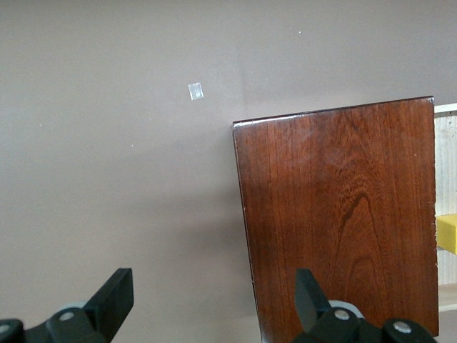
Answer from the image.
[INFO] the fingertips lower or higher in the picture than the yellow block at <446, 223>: lower
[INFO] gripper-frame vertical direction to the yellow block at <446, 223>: down
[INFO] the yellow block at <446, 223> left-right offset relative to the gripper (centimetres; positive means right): 35
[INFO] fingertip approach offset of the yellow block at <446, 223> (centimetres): 26
